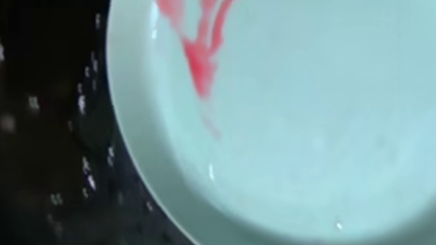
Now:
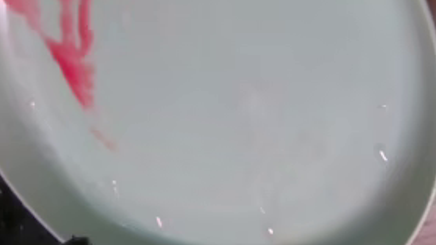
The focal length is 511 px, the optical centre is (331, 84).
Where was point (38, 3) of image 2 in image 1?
[183, 10]
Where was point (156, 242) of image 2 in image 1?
[237, 222]
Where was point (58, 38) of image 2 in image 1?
[193, 39]
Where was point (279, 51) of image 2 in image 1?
[373, 70]
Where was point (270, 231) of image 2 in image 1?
[338, 224]
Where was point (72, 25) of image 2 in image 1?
[207, 30]
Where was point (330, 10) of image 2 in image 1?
[420, 41]
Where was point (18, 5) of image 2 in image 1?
[167, 9]
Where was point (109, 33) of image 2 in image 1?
[235, 40]
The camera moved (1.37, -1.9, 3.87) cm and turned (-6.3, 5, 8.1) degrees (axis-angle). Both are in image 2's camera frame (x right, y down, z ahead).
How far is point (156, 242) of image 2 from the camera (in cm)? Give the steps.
In image 1: (237, 222)
Lens distortion: small
Corrected for the turn = (237, 222) rotated by (6.3, -5, -8.1) degrees = (210, 180)
Shift in y = 180 - 242 = -62 px
Pixels from centre = 180 - 84 = 96 px
Depth = (focal length * move down - pixels from centre * move ahead) / shift = (511 * (-1.9) - 96 * 3.87) / (-62) = (-970.9 - 371.52) / (-62) = -1342.42 / (-62) = 21.7 cm
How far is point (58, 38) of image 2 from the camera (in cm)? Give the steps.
In image 1: (193, 39)
Lens distortion: small
Corrected for the turn = (193, 39) rotated by (6.3, -5, -8.1) degrees = (132, 4)
Shift in x = 132 - 58 = 74 px
Pixels from centre = 132 - 331 = -199 px
Depth = (focal length * move right - pixels from centre * move ahead) / shift = (511 * 1.37 - (-199) * 3.87) / 74 = (700.07 - (-770.13)) / 74 = 1470.2 / 74 = 19.9 cm
